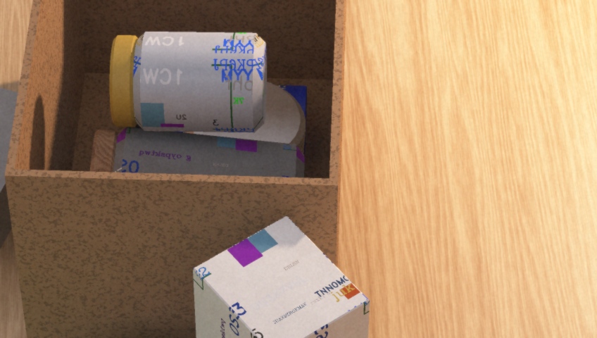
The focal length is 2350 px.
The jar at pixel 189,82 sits 1.49 m from the camera.
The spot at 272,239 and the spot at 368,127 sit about 0.35 m from each other.
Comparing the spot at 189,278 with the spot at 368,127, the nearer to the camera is the spot at 189,278.
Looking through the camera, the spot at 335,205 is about 1.42 m away.
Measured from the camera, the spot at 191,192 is 1.42 m away.
